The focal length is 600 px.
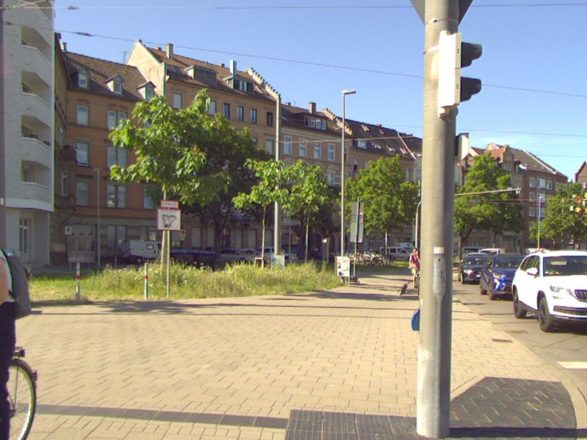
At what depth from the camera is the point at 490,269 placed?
2265 cm

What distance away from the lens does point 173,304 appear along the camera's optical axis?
14.3 metres

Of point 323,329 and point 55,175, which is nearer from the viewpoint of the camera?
point 323,329

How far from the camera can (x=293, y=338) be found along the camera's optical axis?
9.66 meters

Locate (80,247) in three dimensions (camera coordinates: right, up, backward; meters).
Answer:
(-21.45, -2.68, -59.99)

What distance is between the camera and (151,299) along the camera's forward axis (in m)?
15.4

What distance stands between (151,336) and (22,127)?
119 feet

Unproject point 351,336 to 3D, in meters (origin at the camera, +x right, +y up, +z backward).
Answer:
(0.97, -1.89, -10.13)

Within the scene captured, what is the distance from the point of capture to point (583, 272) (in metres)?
12.7

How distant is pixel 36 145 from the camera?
39.1 metres

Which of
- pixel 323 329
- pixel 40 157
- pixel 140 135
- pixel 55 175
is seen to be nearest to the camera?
pixel 323 329

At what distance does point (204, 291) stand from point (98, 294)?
2.99 m

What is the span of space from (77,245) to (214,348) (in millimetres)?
51373

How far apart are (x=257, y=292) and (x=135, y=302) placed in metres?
5.09

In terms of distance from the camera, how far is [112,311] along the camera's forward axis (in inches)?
498

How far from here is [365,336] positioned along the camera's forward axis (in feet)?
33.2

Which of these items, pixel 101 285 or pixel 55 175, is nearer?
pixel 101 285

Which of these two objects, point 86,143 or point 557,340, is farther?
point 86,143

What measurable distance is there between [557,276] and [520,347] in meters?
3.43

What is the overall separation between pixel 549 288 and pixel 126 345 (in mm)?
8535

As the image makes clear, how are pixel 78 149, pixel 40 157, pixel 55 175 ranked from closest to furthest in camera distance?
pixel 40 157
pixel 55 175
pixel 78 149

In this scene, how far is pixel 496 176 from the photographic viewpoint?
72917 mm

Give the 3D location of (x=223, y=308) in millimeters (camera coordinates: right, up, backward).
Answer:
(-1602, -1961, -13658)
